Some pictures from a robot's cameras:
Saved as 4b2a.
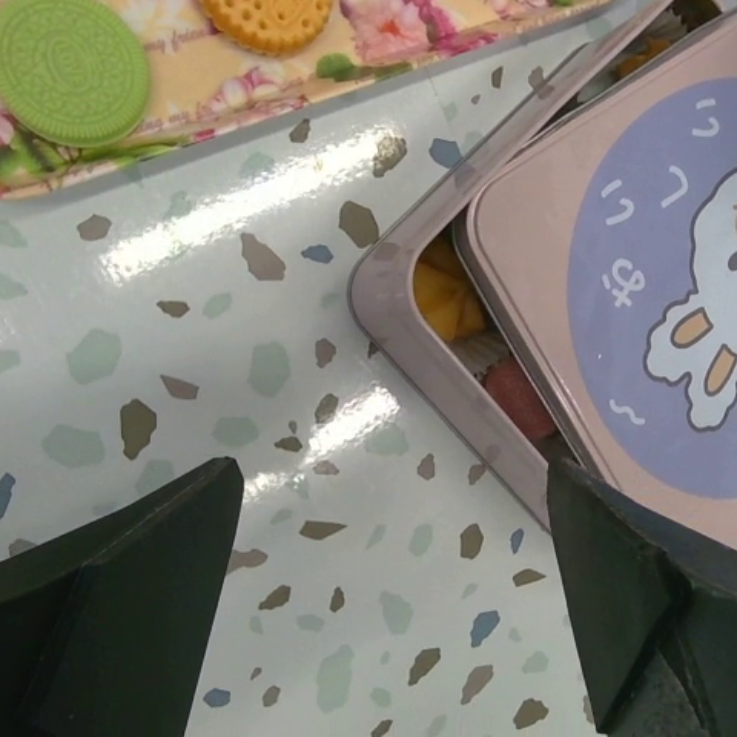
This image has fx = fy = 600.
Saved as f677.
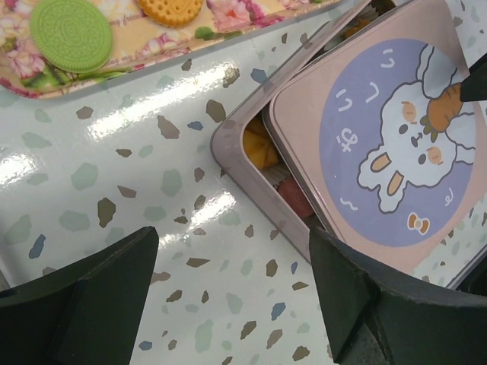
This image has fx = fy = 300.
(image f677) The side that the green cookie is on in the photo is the left.
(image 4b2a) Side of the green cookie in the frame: left.
